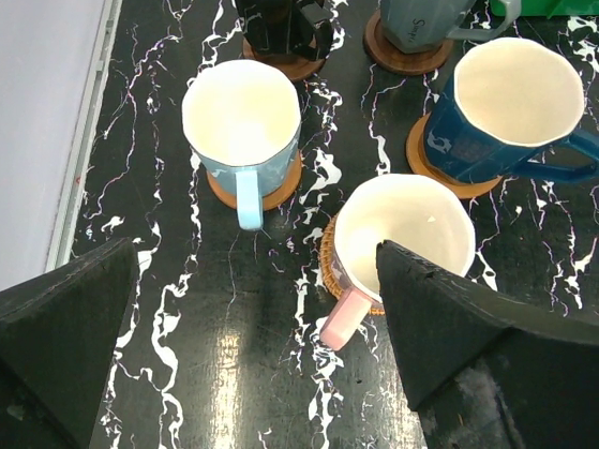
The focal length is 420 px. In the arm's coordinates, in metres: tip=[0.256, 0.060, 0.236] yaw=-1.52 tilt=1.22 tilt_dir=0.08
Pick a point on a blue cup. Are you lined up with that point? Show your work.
Blue cup: pixel (240, 106)
Spot straight below the gripper: (277, 308)
Gap right in the image ~ -0.022 m
Gap up in the image ~ 0.135 m
Image right, in the arm's axes = (cos(yaw), sin(yaw)) = (cos(-1.52), sin(-1.52)) = (0.051, -0.999)
Image up, in the arm's axes = (-sin(yaw), cos(yaw)) = (0.999, 0.051)
Move = gap right * image right + gap up * image up = -0.022 * (0.051, -0.999) + 0.135 * (0.999, 0.051) = (0.134, 0.029) m
Target = tip + move = (0.256, 0.060) + (0.134, 0.029) = (0.390, 0.089) m
Length of the move = sqrt(0.134**2 + 0.029**2) = 0.137 m
Lined up (within 0.02 m)? 0.137 >= 0.02, so no
